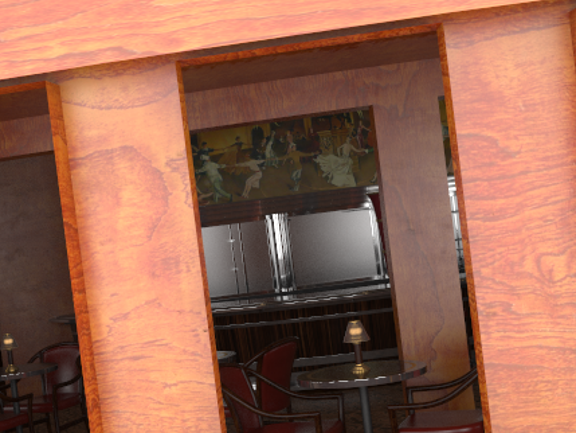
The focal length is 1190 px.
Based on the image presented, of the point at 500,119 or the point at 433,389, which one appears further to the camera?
the point at 433,389

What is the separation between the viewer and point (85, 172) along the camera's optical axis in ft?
13.0

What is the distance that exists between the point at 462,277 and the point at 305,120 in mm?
3809

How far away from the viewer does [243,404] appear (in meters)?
5.80

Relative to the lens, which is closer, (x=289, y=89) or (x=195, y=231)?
(x=195, y=231)

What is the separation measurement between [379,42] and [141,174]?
1890mm

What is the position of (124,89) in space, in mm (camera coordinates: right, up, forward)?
(-546, 423, 3952)

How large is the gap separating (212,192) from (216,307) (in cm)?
292

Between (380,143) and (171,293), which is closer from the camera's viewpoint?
(171,293)

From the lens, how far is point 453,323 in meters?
6.39

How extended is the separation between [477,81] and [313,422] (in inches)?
108

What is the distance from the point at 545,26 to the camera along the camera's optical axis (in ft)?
12.9

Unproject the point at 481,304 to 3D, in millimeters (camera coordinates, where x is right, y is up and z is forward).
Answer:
(620, -286, 3921)

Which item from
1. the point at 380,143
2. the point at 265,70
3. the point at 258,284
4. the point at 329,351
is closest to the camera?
the point at 265,70

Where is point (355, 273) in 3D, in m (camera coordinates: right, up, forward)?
(0.90, -0.77, 16.24)

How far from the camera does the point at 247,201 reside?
15.8 metres

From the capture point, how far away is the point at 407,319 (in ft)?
21.0

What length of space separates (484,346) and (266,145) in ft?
39.6

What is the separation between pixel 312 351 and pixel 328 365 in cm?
23

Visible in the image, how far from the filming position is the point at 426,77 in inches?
252

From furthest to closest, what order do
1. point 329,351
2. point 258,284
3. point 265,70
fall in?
point 258,284 → point 329,351 → point 265,70

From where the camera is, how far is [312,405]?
39.9 feet

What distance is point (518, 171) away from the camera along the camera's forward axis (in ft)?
12.9
